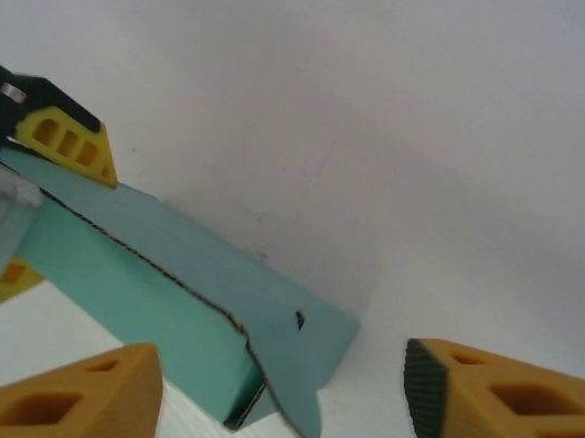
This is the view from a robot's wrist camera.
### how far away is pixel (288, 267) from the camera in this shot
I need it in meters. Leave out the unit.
0.240

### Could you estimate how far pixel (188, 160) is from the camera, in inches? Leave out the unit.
10.9

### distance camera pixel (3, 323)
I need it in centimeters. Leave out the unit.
29.0

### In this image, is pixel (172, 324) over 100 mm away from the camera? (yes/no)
Yes.

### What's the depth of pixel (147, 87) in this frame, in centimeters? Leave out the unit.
30.4

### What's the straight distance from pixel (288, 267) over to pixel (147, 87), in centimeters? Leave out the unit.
17.1

